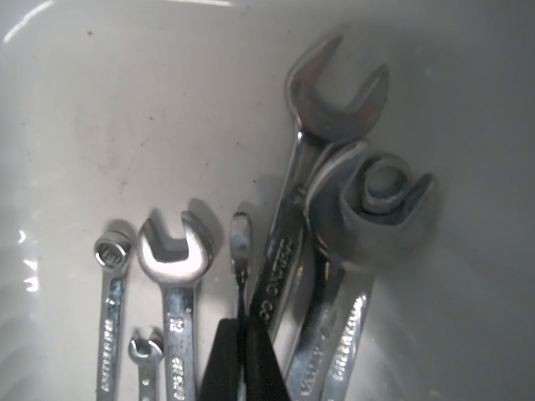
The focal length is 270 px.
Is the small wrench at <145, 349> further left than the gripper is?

Yes

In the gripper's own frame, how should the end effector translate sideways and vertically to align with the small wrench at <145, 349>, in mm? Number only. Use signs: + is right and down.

(-38, 26)

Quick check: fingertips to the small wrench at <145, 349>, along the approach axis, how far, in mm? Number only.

7

